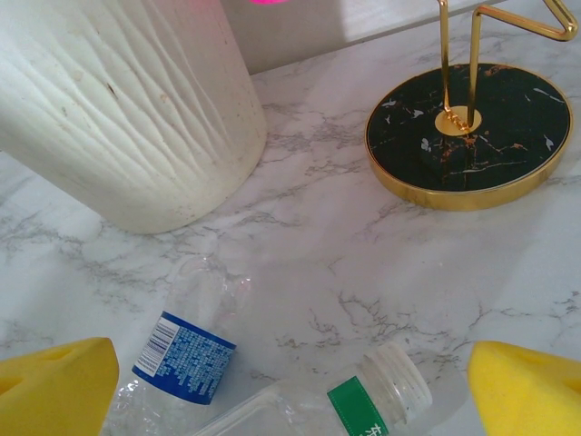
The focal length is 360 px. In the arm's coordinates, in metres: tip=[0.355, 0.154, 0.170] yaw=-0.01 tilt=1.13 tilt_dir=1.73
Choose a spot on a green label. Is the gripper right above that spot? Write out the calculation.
Green label: pixel (349, 400)
Spot straight below the gripper: (370, 426)
Gap right in the picture ≈ -0.009 m
Gap up in the picture ≈ 0.012 m
Picture right, in the arm's axes = (cos(yaw), sin(yaw)) = (cos(-0.01), sin(-0.01)) = (1.000, -0.010)
Picture up, in the arm's axes = (-sin(yaw), cos(yaw)) = (0.010, 1.000)
Move = gap right · picture right + gap up · picture up = -0.009 · (1.000, -0.010) + 0.012 · (0.010, 1.000) = (-0.009, 0.012) m
New position = tip + move = (0.355, 0.154) + (-0.009, 0.012) = (0.346, 0.166) m
Distance to move = √((-0.009)² + 0.012²) = 0.015 m
Lined up (within 0.02 m)? 0.015 < 0.02, so yes
